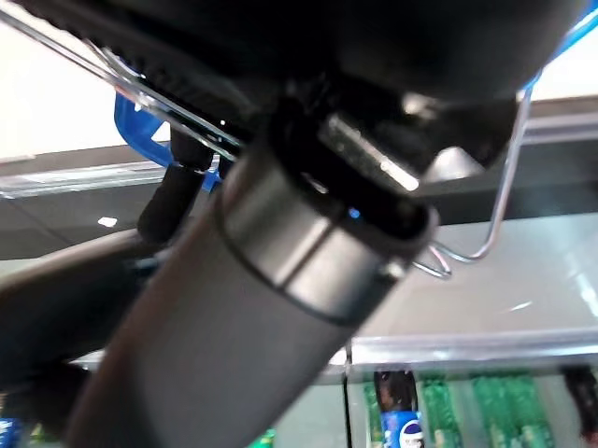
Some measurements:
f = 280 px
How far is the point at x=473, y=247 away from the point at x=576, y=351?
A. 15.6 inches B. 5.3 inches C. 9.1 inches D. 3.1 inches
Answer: A
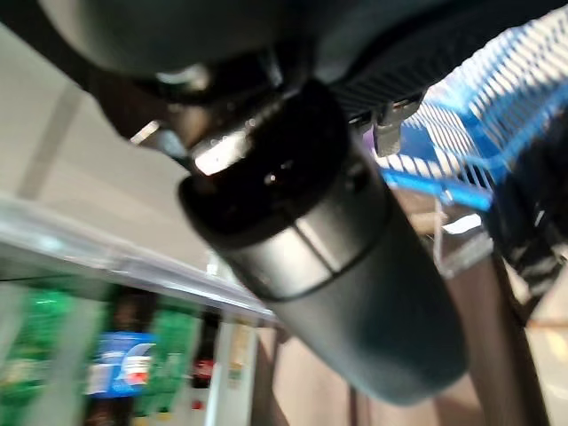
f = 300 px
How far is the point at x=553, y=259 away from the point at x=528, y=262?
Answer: 0.9 inches
